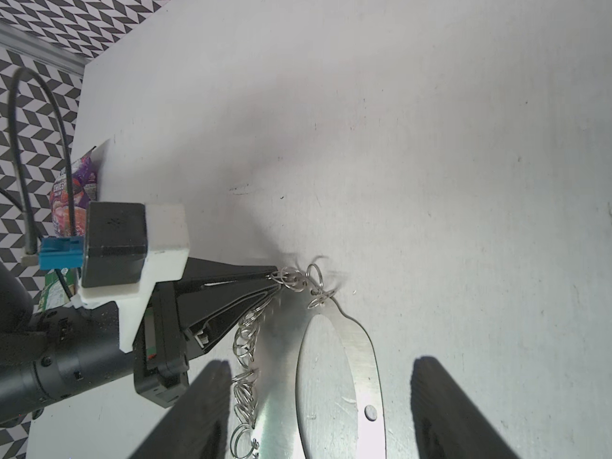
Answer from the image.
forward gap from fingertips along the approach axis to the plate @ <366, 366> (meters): 0.078
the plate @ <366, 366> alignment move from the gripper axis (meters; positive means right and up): [0.041, -0.105]
